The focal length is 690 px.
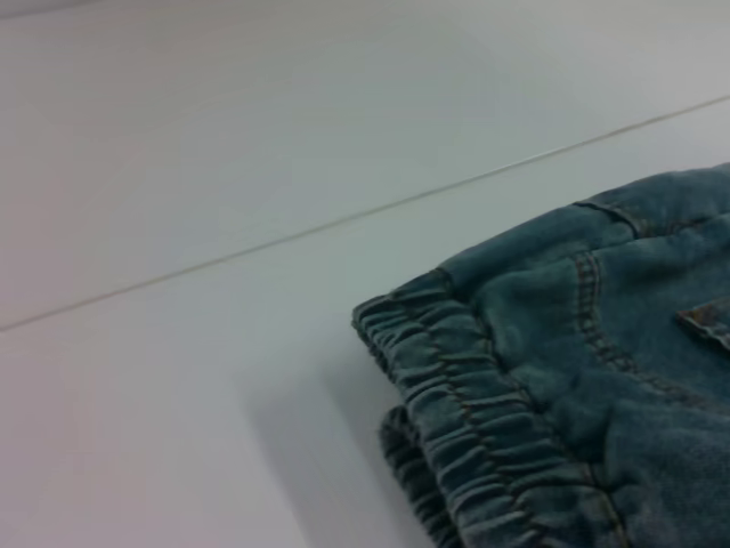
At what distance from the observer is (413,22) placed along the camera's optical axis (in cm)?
66.7

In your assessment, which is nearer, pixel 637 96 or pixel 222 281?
pixel 222 281

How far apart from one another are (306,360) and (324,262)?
7.3 centimetres

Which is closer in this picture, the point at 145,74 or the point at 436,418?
the point at 436,418

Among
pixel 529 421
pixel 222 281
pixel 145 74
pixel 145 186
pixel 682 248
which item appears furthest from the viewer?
pixel 145 74

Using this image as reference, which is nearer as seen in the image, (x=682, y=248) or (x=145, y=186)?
(x=682, y=248)

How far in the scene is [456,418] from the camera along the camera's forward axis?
24.4 cm

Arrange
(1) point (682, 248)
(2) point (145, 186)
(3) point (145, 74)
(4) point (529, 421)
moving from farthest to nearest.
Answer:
(3) point (145, 74)
(2) point (145, 186)
(1) point (682, 248)
(4) point (529, 421)

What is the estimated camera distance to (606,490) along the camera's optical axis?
0.220 metres

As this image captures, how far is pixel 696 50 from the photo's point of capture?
1.816 feet

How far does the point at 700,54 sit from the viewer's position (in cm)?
54.6

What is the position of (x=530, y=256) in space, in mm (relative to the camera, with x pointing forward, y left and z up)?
(287, -71, 9)

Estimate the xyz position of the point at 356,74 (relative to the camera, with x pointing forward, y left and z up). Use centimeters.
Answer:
(57.1, 0.1, 16.7)

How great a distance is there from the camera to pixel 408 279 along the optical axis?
13.61 inches

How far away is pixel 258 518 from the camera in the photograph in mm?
246

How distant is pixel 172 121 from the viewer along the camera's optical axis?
0.524 metres

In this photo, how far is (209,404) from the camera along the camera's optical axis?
29.1 cm

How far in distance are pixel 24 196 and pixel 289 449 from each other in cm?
28.4

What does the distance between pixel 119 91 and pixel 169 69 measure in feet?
0.181

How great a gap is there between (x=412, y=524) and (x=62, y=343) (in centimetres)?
19.0

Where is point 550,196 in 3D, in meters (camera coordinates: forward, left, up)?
(0.396, -0.109, 0.046)

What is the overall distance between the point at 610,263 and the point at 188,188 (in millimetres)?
265

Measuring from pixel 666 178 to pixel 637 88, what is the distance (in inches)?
8.61
